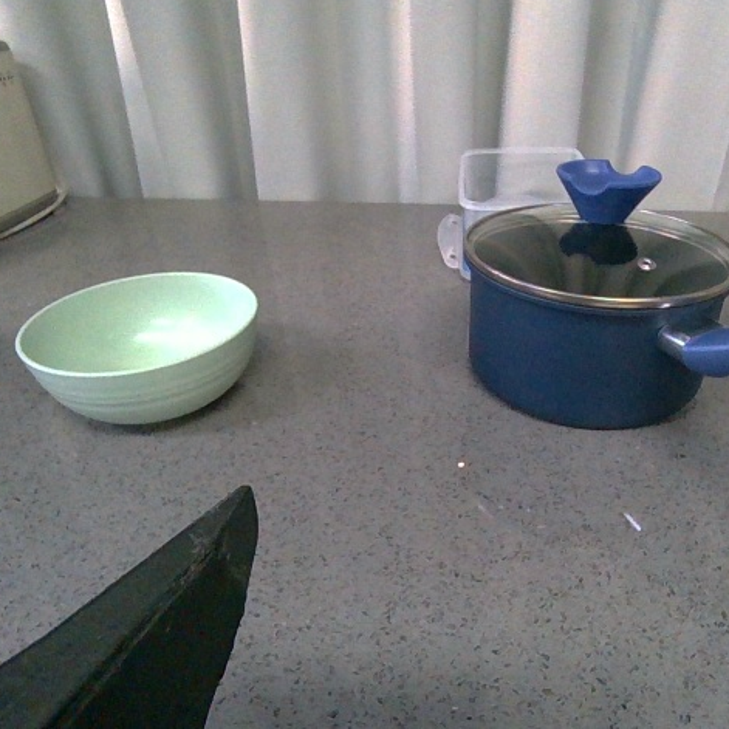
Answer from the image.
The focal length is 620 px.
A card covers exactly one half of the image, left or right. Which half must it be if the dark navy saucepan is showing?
left
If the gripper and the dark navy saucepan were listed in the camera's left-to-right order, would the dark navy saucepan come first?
no
